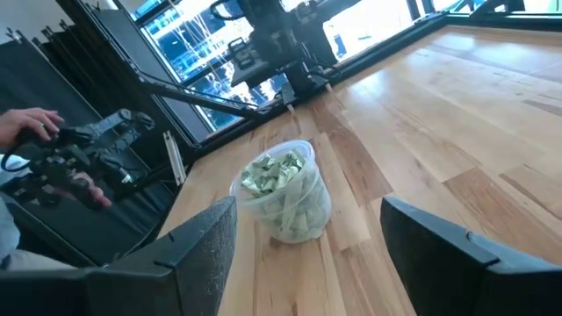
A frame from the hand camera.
Q1. What's the distance between the gripper's fingertips and the Stevia sachets at column 274, row 171? Answer in millimetres. Answer in a sentence.
A1. The separation between the fingertips and the Stevia sachets at column 274, row 171 measures 209 millimetres.

